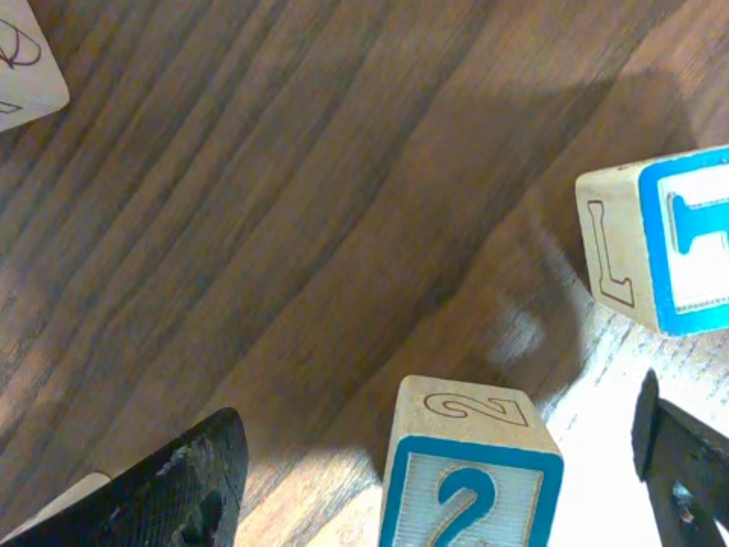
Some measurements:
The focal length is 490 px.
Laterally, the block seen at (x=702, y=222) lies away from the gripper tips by 4 cm right.
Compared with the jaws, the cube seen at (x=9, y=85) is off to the left.
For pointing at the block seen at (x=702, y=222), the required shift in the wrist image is up.
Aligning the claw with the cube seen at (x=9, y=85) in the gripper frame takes 8 cm left and 7 cm up.
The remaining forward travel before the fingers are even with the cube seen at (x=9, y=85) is 2 cm.
